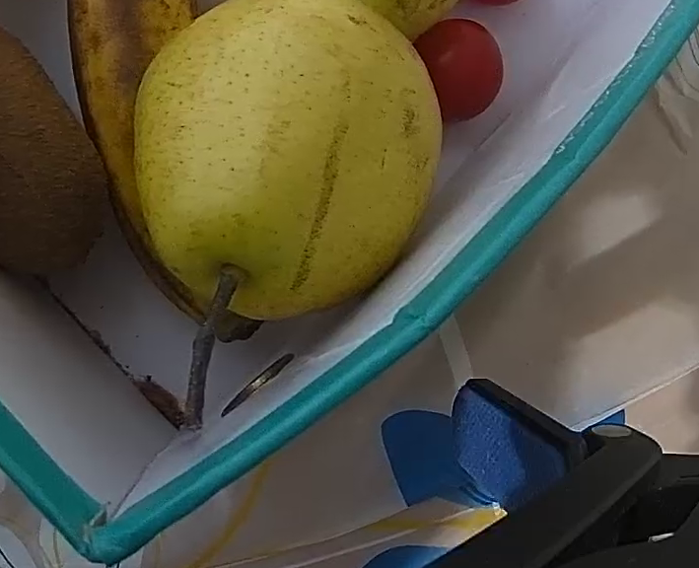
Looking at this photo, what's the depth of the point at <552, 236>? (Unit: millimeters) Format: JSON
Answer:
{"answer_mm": 201}
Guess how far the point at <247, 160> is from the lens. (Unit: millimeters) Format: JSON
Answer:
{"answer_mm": 109}
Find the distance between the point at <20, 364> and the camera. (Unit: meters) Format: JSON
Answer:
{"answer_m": 0.107}
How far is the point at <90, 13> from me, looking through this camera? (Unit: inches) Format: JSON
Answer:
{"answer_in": 6.3}
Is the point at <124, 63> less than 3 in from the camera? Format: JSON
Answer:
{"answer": false}
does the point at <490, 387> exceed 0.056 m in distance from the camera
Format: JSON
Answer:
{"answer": true}
